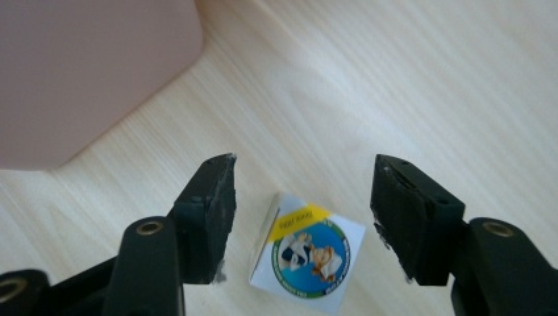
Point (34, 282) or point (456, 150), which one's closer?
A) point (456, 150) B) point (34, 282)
B

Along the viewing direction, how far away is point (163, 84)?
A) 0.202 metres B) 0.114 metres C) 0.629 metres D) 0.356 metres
A

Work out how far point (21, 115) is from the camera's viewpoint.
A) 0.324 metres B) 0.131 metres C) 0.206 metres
B

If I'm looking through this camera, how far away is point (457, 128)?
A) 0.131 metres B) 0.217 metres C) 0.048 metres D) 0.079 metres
B

